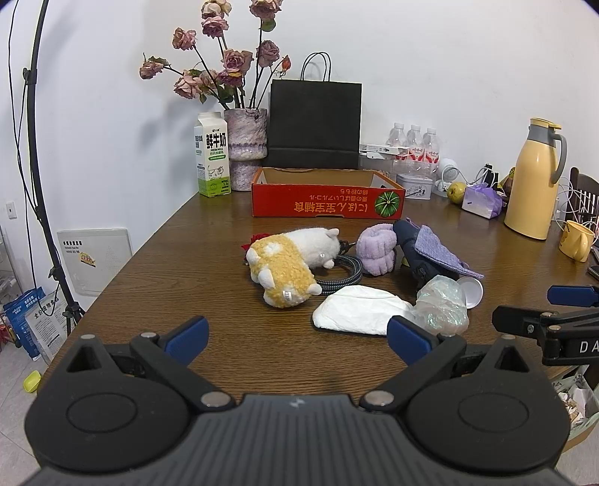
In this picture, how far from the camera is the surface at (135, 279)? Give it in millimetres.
344 millimetres.
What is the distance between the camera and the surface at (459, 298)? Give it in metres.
0.238 metres.
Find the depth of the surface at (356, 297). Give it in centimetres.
30.0 centimetres.
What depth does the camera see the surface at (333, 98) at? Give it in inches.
26.6 inches.
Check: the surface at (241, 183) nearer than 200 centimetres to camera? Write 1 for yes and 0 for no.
1
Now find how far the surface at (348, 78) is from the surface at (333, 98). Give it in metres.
0.153 metres.
